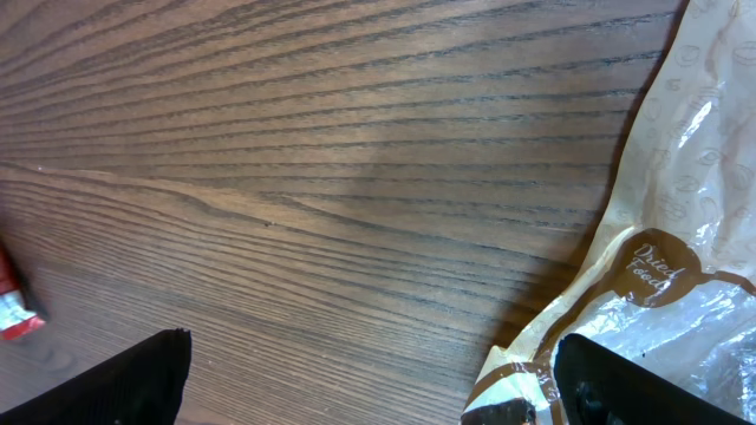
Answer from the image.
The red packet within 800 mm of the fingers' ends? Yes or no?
yes

